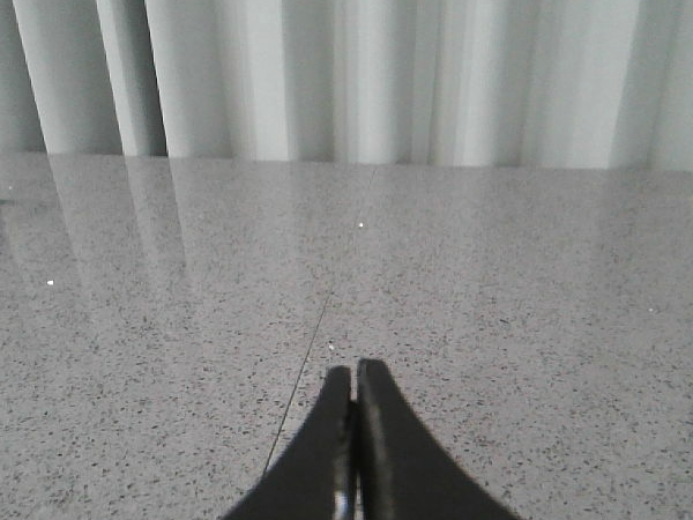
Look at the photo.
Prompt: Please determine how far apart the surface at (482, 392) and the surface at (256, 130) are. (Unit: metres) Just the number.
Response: 0.519

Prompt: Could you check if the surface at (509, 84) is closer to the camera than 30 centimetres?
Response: No.

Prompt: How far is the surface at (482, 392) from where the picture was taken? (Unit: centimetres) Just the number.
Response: 31.8

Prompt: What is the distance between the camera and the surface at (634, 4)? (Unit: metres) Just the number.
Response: 0.602

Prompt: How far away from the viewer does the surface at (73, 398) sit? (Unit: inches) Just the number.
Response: 12.6

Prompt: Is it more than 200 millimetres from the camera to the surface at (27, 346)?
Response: Yes.

